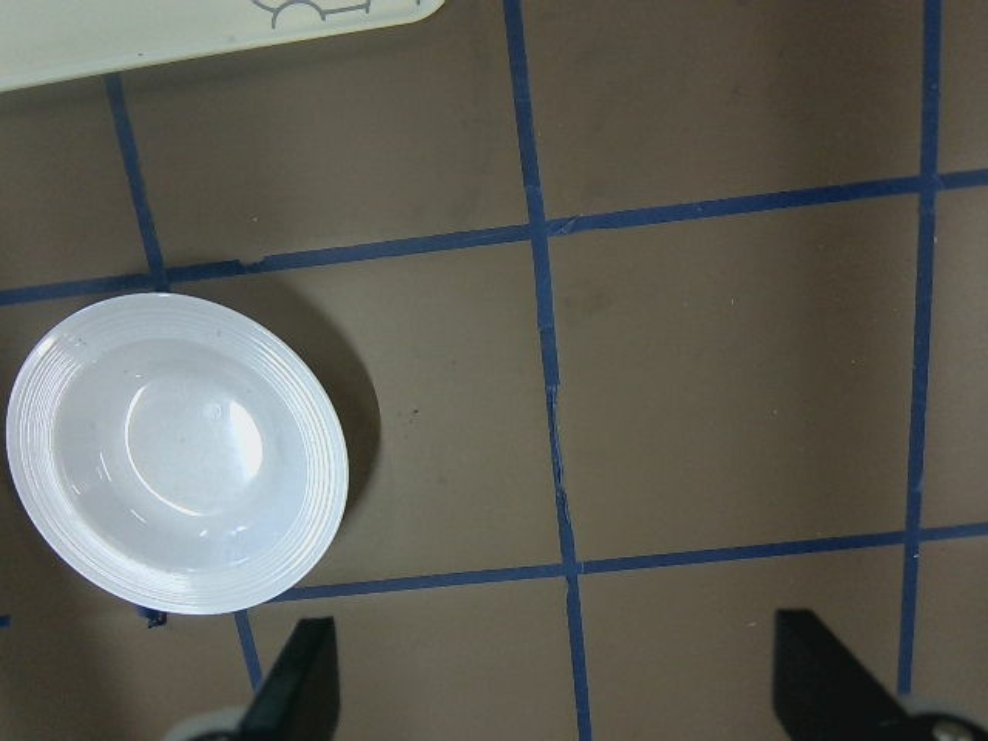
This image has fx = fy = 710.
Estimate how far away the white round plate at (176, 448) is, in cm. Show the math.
Real size ≈ 22.2 cm
Edges: (53, 330), (300, 578)
Apparent size = √((300 − 53)² + (578 − 330)²) = 350 px
Distance = focal length × real size / apparent size = 710 × 22.2 / 350 = 45.0 cm
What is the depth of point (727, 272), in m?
0.45
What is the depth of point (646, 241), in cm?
44.7
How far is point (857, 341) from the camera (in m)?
0.46
